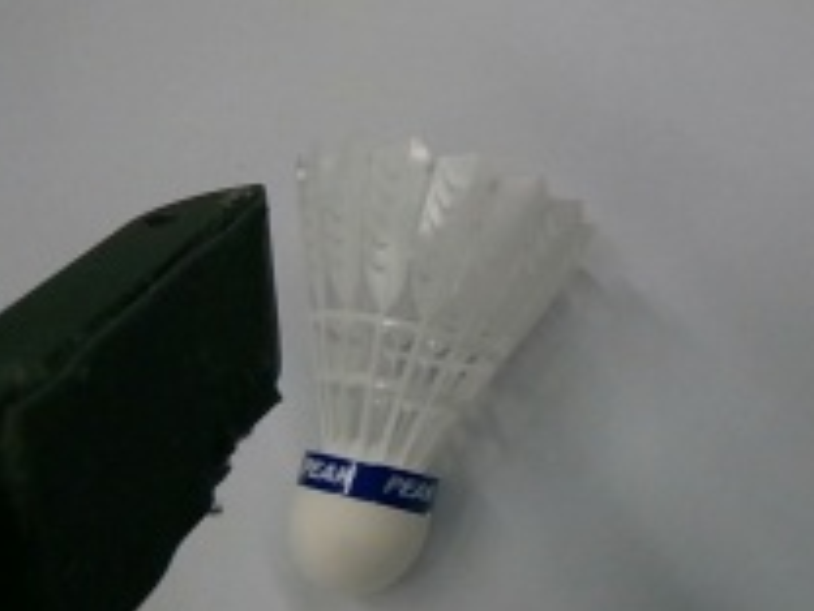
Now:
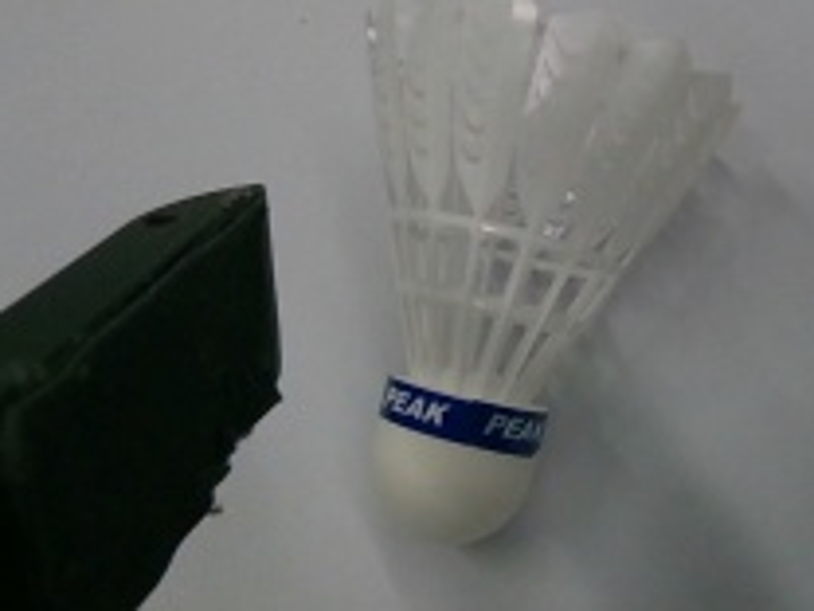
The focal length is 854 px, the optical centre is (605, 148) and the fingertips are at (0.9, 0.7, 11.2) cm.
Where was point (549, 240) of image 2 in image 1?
[439, 333]
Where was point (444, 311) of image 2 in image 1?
[353, 393]
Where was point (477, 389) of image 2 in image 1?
[380, 455]
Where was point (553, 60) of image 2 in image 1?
[441, 191]
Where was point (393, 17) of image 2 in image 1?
[318, 160]
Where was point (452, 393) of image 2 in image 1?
[358, 458]
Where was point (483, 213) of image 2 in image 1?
[385, 311]
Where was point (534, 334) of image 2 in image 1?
[426, 410]
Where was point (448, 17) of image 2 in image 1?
[360, 159]
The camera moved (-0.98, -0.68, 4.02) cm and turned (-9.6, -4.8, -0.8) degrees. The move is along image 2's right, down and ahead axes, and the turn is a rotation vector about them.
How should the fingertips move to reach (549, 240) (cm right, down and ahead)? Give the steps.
In image 1: (439, 333)
Lens distortion: small
Without the rotation = (439, 333) rotated by (9.6, 4.8, 0.8) degrees = (514, 184)
Parallax in y = 184 - 240 = -56 px
Pixels from centre = 184 - 148 = 36 px
Depth = (focal length * move down - pixels from centre * move ahead) / parallax = (854 * (-0.68) - 36 * 4.02) / (-56) = (-580.72 - 144.72) / (-56) = -725.44 / (-56) = 13.0 cm
Right of the camera = (x - centre x) * depth / focal length = (549 - 605) * 13.0 / 854 = -0.9 cm
Down from the camera = (y - centre y) * depth / focal length = (240 - 148) * 13.0 / 854 = 1.4 cm
From the fingertips = (right, down, depth) - fingertips = (-0.9, 1.4, 13.0) - (0.9, 0.7, 11.2) = (-1.8, 0.7, 1.8) cm
Is that point where the fingertips would close? maybe
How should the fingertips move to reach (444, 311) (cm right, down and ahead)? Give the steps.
In image 1: (353, 393)
Lens distortion: small
Without the rotation = (353, 393) rotated by (9.6, 4.8, 0.8) degrees = (434, 238)
Parallax in y = 238 - 311 = -73 px
Pixels from centre = 238 - 148 = 90 px
Depth = (focal length * move down - pixels from centre * move ahead) / parallax = (854 * (-0.68) - 90 * 4.02) / (-73) = (-580.72 - 361.8) / (-73) = -942.52 / (-73) = 12.9 cm
Right of the camera = (x - centre x) * depth / focal length = (444 - 605) * 12.9 / 854 = -2.4 cm
Down from the camera = (y - centre y) * depth / focal length = (311 - 148) * 12.9 / 854 = 2.5 cm
From the fingertips = (right, down, depth) - fingertips = (-2.4, 2.5, 12.9) - (0.9, 0.7, 11.2) = (-3.3, 1.8, 1.7) cm
Is that point where the fingertips would close? no
